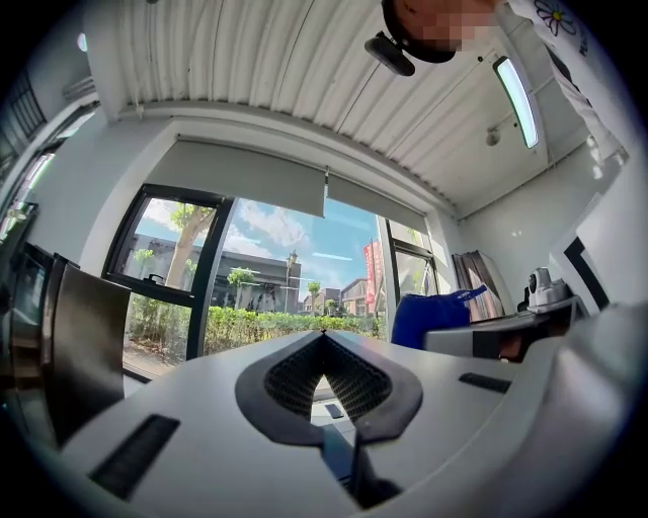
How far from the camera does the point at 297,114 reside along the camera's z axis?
4.228ft

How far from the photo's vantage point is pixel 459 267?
5.576 feet

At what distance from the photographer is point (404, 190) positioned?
1.86 m

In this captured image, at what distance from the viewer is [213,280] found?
0.95 m

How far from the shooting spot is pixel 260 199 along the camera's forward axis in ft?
3.93

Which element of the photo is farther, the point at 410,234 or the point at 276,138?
the point at 410,234

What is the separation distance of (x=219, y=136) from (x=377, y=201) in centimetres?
195.3

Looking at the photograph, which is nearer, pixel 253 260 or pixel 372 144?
pixel 253 260

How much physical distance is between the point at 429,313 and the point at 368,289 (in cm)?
161.3

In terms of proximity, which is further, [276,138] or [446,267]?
[446,267]

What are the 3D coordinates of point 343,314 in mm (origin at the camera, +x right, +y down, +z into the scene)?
(209, 570, 1438)

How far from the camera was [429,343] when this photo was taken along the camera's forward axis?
0.11 meters

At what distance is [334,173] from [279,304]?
150.2 centimetres

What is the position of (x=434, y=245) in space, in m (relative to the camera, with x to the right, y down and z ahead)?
(1.701, -0.165, 2.012)

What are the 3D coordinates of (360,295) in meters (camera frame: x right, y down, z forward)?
(0.412, 0.426, 1.580)

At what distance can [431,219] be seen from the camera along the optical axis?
2.11 meters

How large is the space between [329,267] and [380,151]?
5.288ft

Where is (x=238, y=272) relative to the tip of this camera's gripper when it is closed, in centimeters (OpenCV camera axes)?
(-66.9, 7.7, 100.5)

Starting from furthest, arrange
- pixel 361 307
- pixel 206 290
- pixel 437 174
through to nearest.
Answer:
1. pixel 437 174
2. pixel 361 307
3. pixel 206 290

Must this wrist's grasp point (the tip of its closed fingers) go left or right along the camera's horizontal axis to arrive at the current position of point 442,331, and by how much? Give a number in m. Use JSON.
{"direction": "right", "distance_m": 0.092}

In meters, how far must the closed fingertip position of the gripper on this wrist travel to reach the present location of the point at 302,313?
1.24

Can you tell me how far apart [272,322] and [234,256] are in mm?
611

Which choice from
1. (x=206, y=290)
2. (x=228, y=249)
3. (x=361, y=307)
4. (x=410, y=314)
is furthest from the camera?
(x=361, y=307)

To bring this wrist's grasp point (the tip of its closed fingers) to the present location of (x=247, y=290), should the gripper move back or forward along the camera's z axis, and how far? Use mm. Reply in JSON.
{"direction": "forward", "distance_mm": 995}

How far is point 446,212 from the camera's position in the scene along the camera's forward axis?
2.25 m

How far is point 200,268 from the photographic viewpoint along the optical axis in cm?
91.1

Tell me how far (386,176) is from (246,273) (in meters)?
1.92
